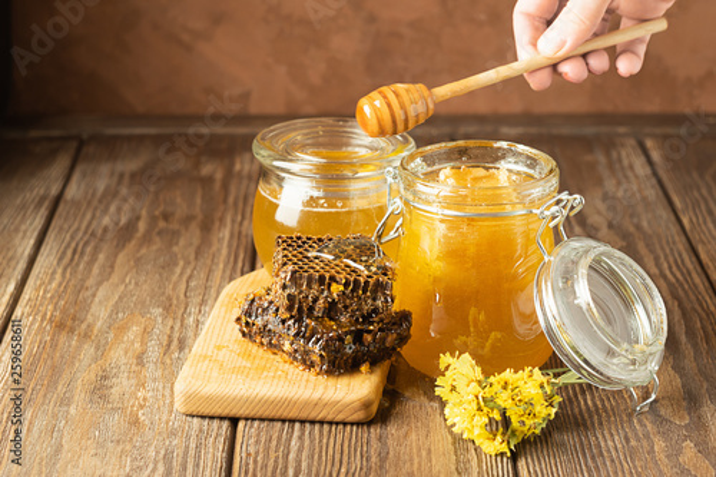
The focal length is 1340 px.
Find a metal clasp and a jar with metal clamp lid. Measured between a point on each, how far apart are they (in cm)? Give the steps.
Metal clasp: at (391, 211), depth ≈ 66.8 cm
Jar with metal clamp lid: at (516, 270), depth ≈ 63.3 cm
Offset in the image plane ≈ 6.4 cm
Depth offset = 66.8 - 63.3 = 3.5 cm
Straight-line distance = √(offset in the image plane² + depth offset²) = √(6.4² + 3.5²) = 7.3 cm
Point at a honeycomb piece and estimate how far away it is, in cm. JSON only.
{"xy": [322, 337], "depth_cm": 62.5}
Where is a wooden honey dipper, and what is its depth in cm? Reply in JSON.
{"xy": [421, 98], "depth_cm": 65.3}
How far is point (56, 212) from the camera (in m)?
0.870
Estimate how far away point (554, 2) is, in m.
0.755
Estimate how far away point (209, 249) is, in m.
0.817
